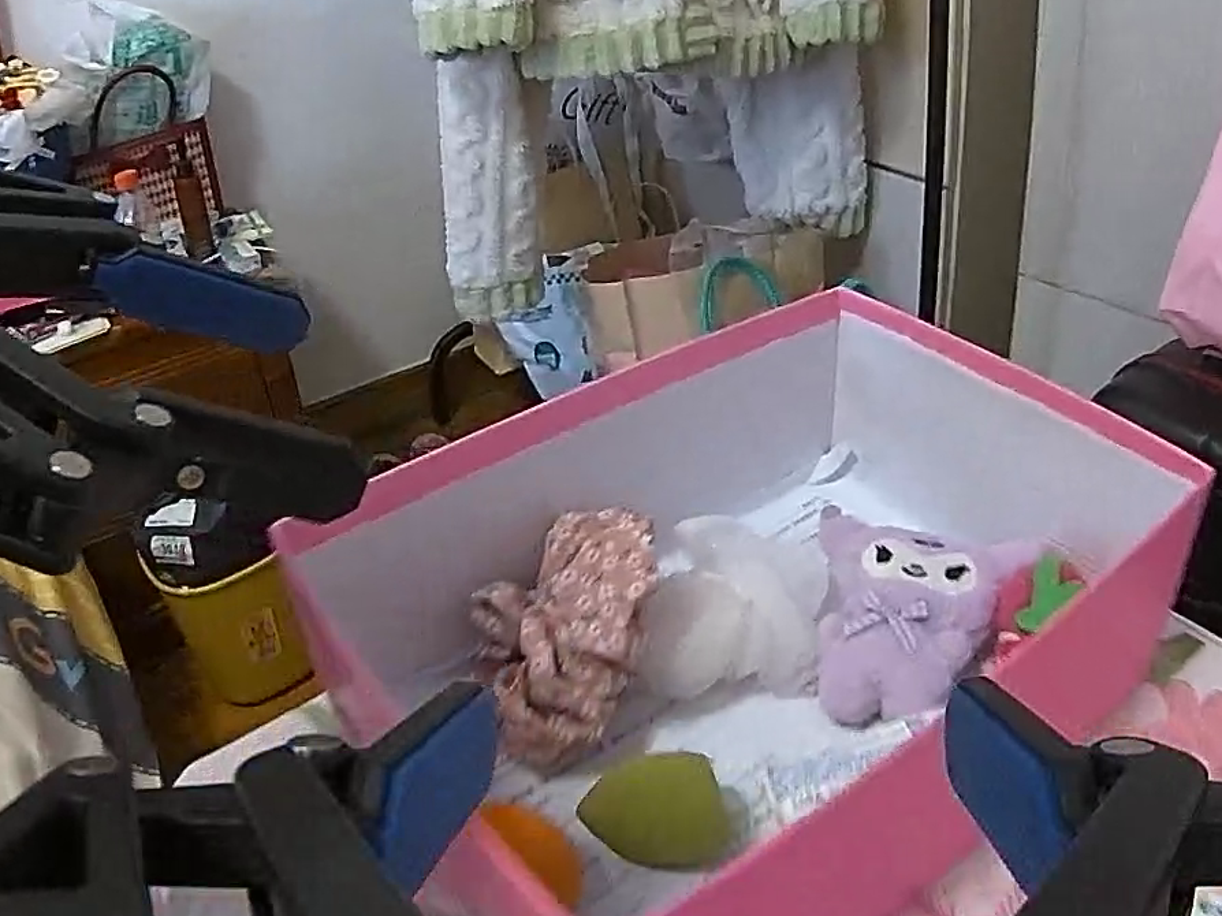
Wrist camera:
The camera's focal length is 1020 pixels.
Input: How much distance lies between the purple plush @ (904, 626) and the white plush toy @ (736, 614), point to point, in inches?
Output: 2.6in.
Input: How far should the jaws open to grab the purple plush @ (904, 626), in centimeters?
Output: 6.2cm.
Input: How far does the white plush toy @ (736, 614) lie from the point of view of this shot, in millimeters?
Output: 388mm.
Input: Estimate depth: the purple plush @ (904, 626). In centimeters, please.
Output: 39.2cm.
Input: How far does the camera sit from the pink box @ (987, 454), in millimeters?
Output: 439mm.
